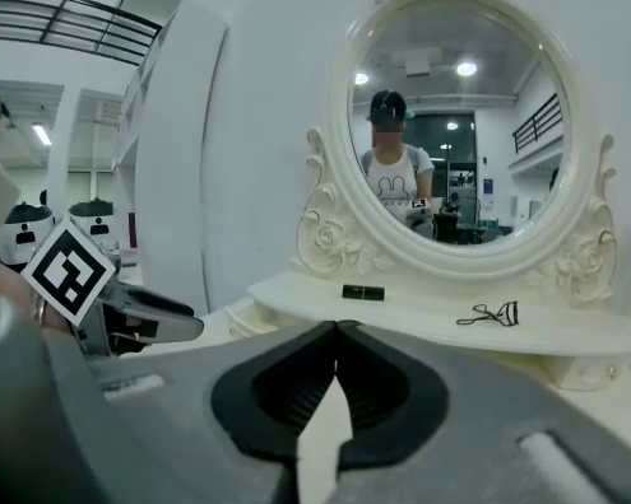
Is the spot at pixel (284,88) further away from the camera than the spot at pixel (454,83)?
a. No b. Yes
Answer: b.
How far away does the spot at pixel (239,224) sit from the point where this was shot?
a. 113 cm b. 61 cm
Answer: b.
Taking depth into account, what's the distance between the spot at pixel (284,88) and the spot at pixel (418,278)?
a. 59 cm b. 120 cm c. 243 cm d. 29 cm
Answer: a.
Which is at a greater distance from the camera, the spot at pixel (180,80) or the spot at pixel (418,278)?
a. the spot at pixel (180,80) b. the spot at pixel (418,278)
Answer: a.
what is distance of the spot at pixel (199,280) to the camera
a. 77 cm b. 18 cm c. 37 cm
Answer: a.
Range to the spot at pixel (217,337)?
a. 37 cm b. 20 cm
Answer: a.
